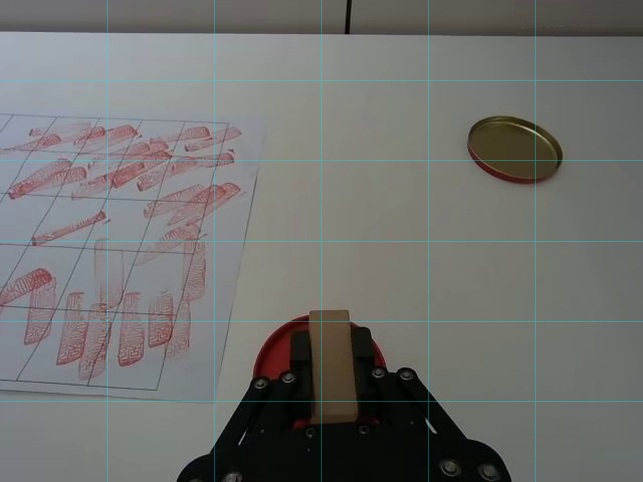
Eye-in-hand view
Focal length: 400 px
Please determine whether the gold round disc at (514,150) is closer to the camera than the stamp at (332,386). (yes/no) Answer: No
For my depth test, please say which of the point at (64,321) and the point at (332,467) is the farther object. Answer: The point at (64,321) is deeper.
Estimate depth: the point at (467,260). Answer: I'd say 9.9 inches.
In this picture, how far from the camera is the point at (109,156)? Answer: About 11.2 inches.
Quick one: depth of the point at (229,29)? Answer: The camera is 15.1 inches from the point at (229,29).
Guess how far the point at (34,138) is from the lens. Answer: Close to 11.5 inches.
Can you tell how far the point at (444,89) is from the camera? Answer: Maybe 13.5 inches.
